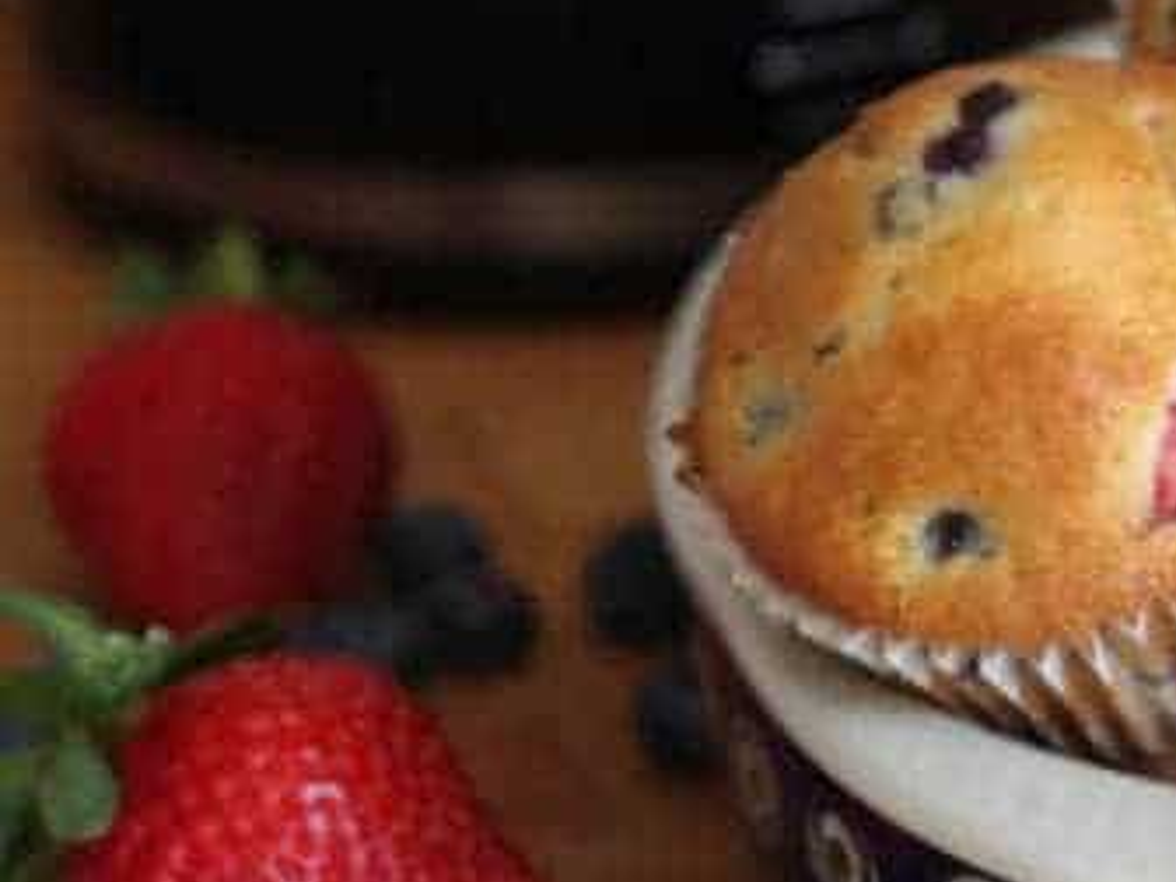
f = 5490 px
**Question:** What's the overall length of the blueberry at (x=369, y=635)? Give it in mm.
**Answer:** 15 millimeters.

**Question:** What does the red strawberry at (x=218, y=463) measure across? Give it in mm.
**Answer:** 34 millimeters.

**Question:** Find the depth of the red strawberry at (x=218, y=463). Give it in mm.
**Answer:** 614 millimeters.

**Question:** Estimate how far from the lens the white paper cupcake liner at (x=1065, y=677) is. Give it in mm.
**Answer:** 502 millimeters.

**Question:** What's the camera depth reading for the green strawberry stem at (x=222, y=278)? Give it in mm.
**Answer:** 645 millimeters.

